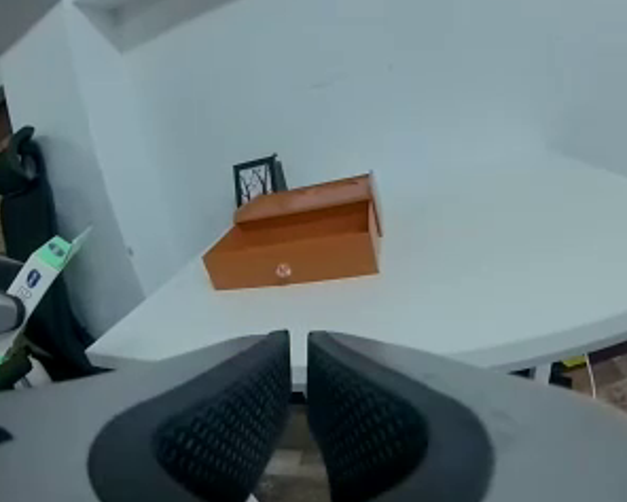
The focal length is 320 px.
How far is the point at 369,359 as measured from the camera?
0.304ft

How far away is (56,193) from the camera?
84.8 cm

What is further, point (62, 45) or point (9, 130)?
point (9, 130)

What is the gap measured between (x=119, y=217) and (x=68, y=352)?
1.356ft

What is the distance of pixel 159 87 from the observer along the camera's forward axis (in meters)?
0.828

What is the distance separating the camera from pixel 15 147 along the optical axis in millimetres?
646

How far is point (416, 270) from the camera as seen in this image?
413 mm

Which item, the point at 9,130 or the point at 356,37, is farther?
the point at 9,130

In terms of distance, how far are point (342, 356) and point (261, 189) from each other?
2.391 ft

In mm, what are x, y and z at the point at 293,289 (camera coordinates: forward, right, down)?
(443, -27, 52)

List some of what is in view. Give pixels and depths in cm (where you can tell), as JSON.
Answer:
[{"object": "package", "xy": [41, 272], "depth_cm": 20.7}, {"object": "orange open box", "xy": [299, 234]}]

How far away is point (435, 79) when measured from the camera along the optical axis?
2.307ft

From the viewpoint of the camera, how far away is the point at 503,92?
686 millimetres

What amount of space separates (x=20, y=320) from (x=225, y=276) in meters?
0.302

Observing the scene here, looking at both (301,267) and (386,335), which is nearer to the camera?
(386,335)

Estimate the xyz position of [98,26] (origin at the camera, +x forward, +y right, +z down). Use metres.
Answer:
(0.702, -0.674, -0.661)

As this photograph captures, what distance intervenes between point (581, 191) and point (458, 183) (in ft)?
0.879

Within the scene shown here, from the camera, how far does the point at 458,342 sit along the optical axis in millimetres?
281
